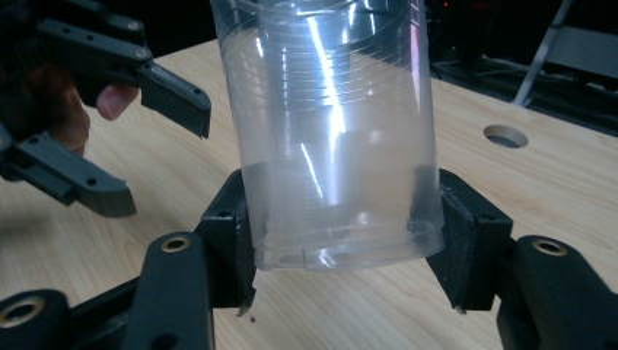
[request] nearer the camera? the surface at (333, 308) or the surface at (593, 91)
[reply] The surface at (333, 308)
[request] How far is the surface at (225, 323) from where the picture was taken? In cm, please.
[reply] 22.4 centimetres
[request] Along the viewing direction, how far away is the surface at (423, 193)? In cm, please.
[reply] 7.4 centimetres
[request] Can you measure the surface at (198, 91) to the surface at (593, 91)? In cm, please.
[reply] 218.0 centimetres
